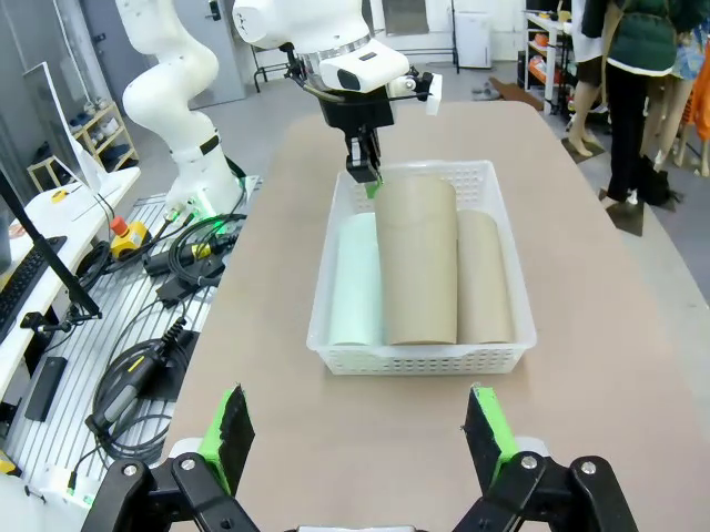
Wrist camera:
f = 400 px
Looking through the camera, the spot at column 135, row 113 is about 64.5 cm away.
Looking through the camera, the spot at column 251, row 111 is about 322.8 cm away.
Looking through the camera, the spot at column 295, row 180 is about 71.3 cm away.
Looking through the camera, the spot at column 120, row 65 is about 347.3 cm away.
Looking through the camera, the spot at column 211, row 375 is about 44.6 cm away.
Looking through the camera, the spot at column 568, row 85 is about 226.0 cm away.
